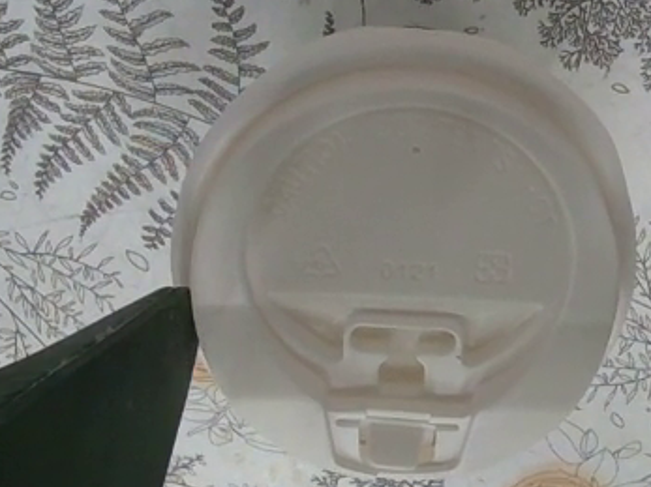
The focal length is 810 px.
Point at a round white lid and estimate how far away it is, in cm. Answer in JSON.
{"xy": [404, 263], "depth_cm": 13.8}
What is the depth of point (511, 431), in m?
0.147
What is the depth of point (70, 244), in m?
0.272
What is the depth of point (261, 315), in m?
0.144
